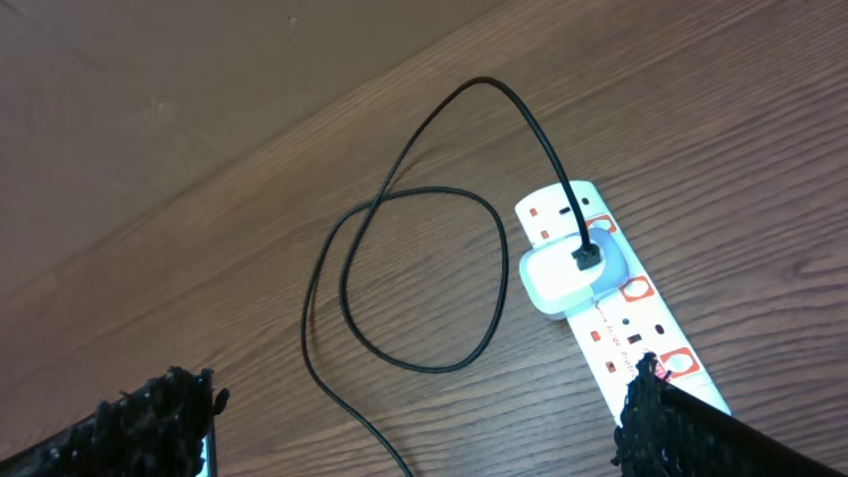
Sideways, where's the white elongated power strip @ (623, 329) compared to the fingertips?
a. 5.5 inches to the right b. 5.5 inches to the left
a
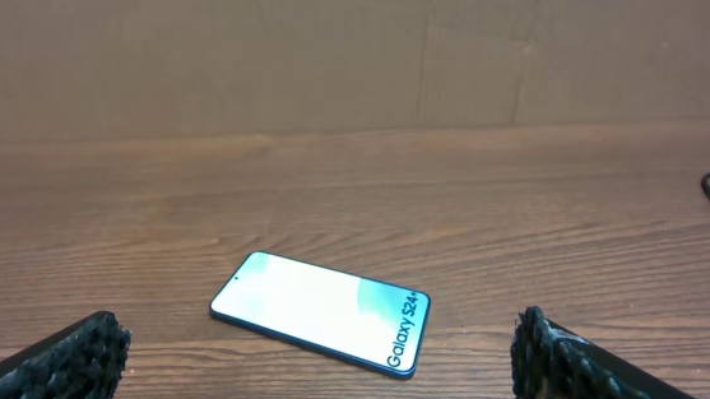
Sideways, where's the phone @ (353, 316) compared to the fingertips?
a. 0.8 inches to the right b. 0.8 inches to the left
a
